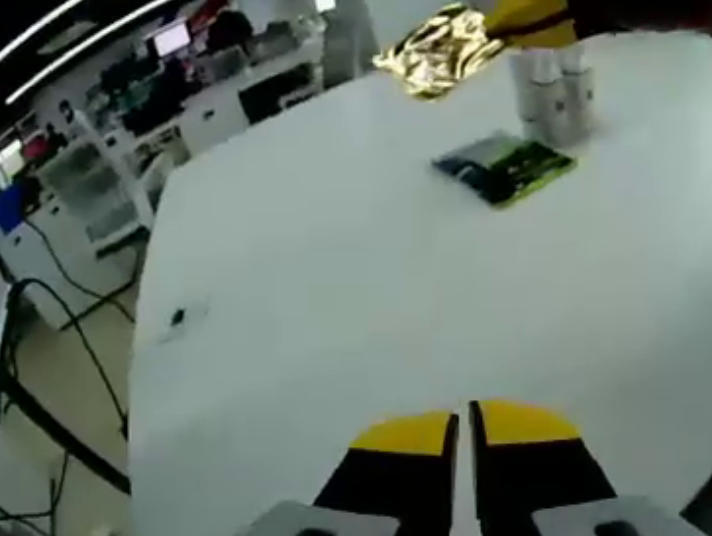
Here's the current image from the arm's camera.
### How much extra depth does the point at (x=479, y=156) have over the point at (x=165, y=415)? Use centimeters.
12.8 cm

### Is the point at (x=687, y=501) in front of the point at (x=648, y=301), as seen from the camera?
yep

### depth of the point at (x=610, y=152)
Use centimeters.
38.0 cm

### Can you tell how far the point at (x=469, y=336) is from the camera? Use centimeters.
28.0 cm

